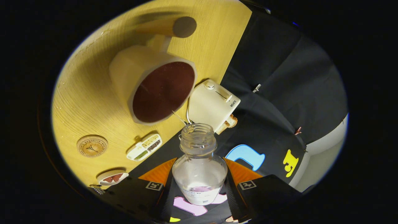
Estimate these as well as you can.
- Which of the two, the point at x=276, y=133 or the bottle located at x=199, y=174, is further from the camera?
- The point at x=276, y=133 is more distant.
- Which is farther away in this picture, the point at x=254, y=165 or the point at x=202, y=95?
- The point at x=254, y=165, by depth.
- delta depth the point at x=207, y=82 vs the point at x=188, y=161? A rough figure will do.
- 276 mm, approximately.
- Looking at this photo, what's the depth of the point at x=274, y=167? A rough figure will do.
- The camera is 551 mm from the point at x=274, y=167.
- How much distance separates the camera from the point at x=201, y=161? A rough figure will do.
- About 94 mm.
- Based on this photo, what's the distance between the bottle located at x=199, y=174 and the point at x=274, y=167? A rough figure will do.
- Roughly 855 mm.
